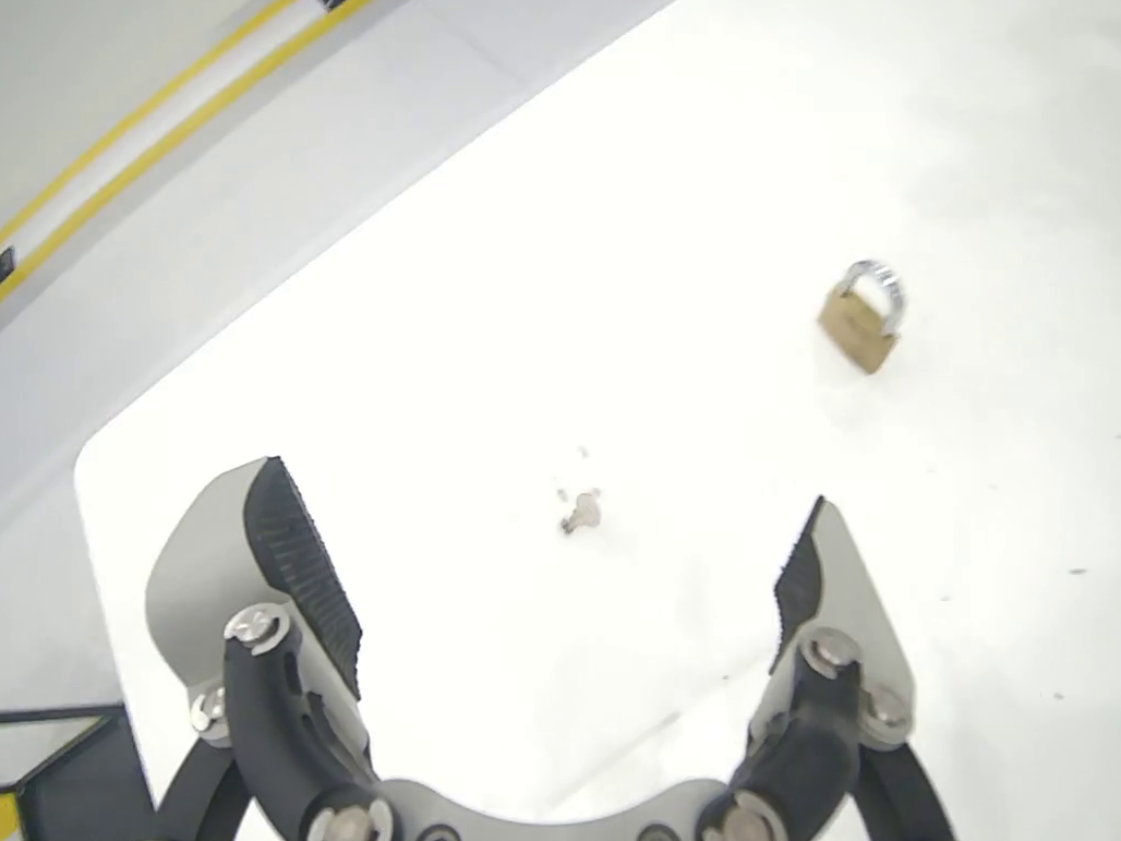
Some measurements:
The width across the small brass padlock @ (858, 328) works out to 4 centimetres.
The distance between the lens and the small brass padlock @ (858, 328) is 27 centimetres.
